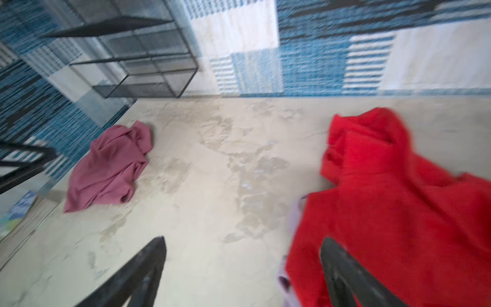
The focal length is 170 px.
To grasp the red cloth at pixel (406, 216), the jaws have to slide right.
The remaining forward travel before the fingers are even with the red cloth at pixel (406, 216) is 0.05 m.
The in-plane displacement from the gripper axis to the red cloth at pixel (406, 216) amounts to 0.15 m to the right and 0.03 m down.
